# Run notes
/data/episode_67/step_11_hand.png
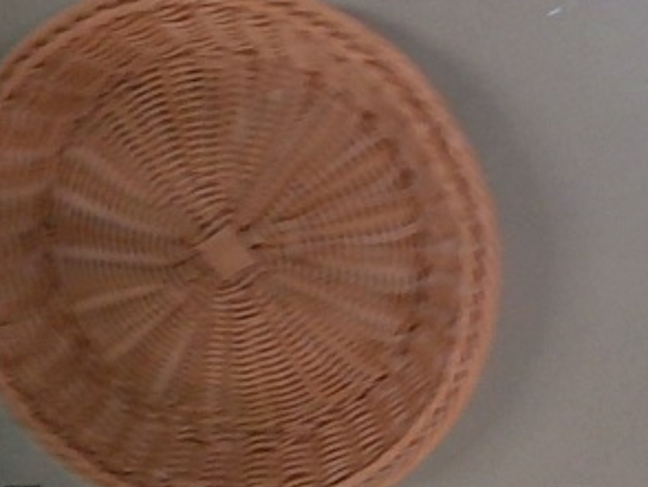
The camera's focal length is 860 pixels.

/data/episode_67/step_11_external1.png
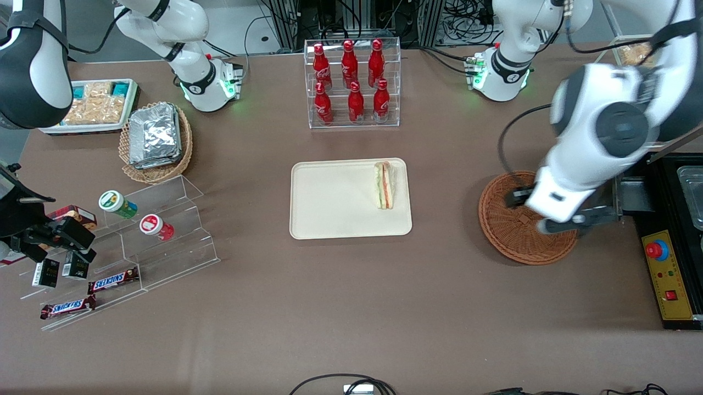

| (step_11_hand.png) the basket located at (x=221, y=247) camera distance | 47.3 centimeters |
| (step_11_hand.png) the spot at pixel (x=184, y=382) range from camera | 50.6 centimeters |
